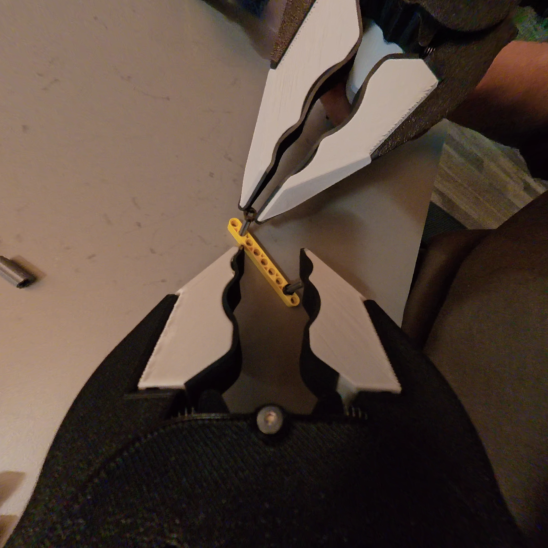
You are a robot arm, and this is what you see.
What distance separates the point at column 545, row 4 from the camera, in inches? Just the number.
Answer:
5.1
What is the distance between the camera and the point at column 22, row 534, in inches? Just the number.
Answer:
1.6
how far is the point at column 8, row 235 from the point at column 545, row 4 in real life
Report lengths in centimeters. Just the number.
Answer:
31.6
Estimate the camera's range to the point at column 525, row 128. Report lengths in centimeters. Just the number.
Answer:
23.5
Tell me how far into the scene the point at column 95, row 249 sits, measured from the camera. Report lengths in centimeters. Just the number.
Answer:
12.6
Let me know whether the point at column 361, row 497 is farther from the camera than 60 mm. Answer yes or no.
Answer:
no
